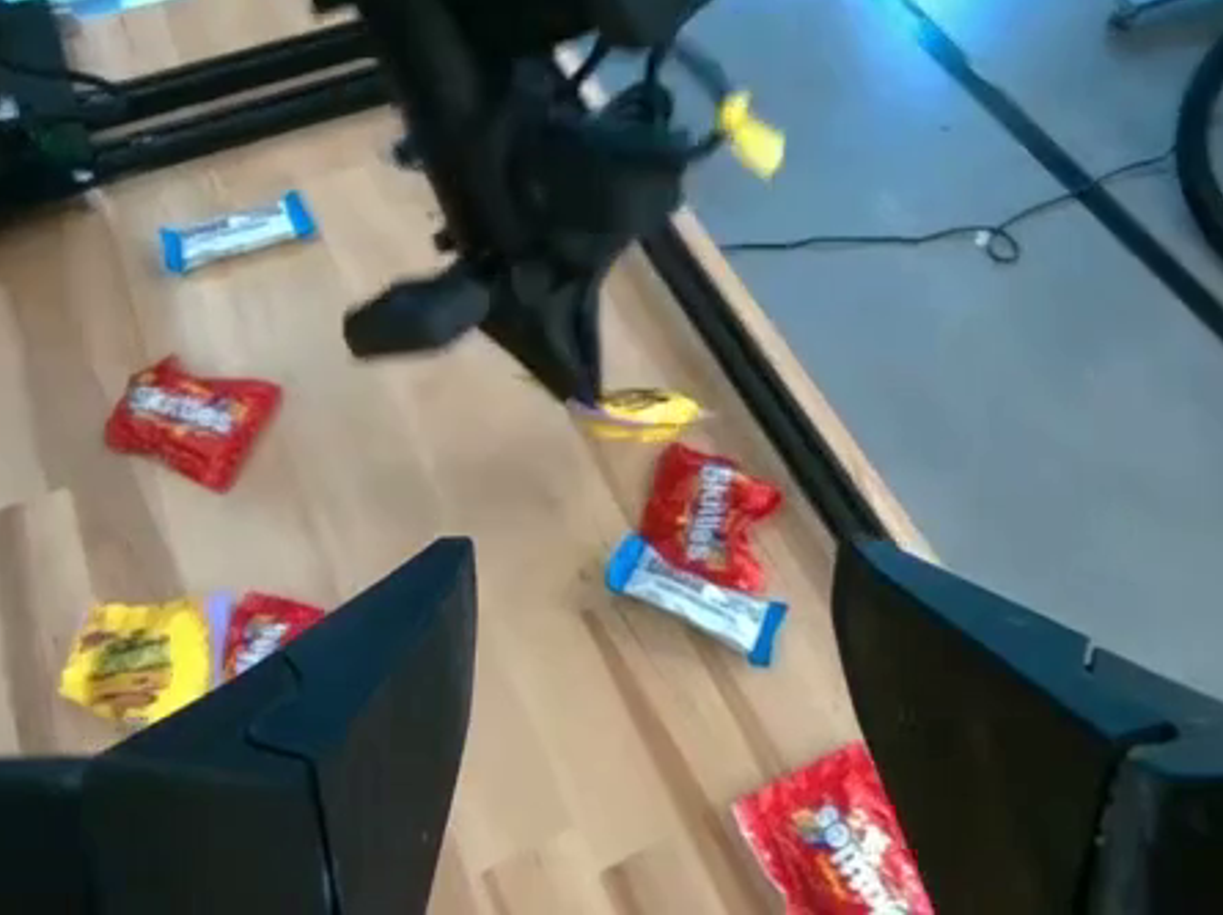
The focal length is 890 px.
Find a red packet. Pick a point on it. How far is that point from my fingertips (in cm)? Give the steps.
Where the fingertips would meet: at (669, 573), depth ≈ 10.9 cm
Red packet: at (185, 419), depth ≈ 48.8 cm
Forward = object depth - fingertip depth = 48.8 - 10.9 = 37.9 cm
Right of the fingertips ≈ -22.9 cm
Down from the fingertips ≈ -2.0 cm
Straight-line distance = √(forward² + right² + down²) = √(37.9² + (-22.9)² + (-2.0)²) = 44.3 cm
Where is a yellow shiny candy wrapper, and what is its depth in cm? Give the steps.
Location: (136, 677)
Edge pixels: (63, 668), (211, 659)
Size in pixels = √((211 - 63)² + (668 - 659)²) = 148 px
Actual size ≈ 7.2 cm
Depth = focal length · actual size / size in pixels = 890 · 7.2 / 148 = 43.3 cm
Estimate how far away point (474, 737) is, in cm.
42.1
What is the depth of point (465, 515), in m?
0.480
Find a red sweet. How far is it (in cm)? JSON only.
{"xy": [710, 501], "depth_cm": 47.2}
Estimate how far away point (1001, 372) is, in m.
1.589
